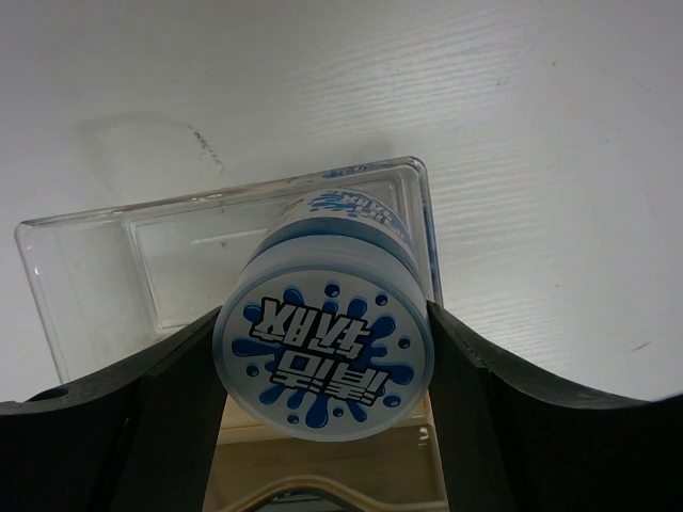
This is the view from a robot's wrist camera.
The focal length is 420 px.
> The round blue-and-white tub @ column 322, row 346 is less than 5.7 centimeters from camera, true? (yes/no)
No
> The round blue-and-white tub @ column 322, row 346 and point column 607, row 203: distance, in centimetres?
17.8 centimeters or so.
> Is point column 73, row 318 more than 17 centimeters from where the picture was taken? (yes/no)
Yes
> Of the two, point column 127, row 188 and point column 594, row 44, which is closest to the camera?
I'd say point column 594, row 44.
